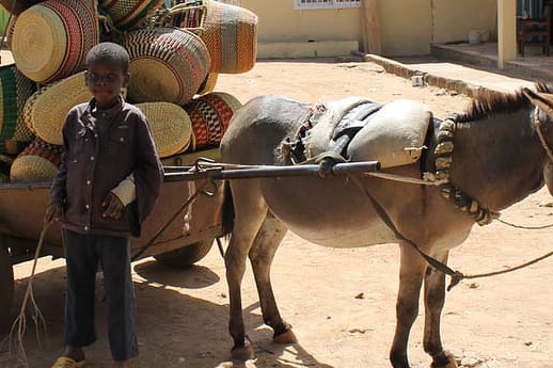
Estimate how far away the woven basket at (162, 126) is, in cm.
480.1
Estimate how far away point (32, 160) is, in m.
4.793
